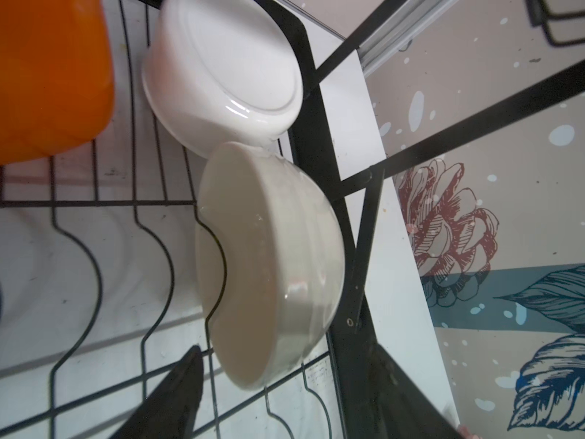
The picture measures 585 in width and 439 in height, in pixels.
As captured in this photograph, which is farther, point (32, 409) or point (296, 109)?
point (296, 109)

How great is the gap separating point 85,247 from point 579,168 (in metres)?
0.51

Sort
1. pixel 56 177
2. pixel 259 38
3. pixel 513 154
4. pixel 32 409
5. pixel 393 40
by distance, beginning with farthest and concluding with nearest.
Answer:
pixel 393 40
pixel 513 154
pixel 259 38
pixel 56 177
pixel 32 409

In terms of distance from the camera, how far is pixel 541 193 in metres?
0.34

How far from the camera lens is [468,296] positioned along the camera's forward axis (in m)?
0.41

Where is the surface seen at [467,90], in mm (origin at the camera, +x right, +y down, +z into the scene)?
(277, -191, 393)

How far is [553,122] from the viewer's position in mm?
324

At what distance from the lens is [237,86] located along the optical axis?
0.15m

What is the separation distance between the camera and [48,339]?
12.7 cm

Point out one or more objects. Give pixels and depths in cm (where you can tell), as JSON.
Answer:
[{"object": "white bowl", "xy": [219, 76], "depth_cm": 14.3}, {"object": "orange bowl", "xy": [21, 76]}, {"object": "dish rack", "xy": [312, 113]}, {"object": "cream bowl", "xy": [272, 266]}]

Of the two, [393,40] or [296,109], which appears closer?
[296,109]

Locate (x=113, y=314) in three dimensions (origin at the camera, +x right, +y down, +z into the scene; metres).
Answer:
(-0.107, 0.053, 0.146)

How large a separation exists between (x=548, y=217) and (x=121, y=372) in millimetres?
489

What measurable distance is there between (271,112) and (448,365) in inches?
20.03

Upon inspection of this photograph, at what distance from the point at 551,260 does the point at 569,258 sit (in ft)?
0.06

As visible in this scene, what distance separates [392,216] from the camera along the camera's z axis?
38.8 cm

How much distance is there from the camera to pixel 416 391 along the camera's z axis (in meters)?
0.07

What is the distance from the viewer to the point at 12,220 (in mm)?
127
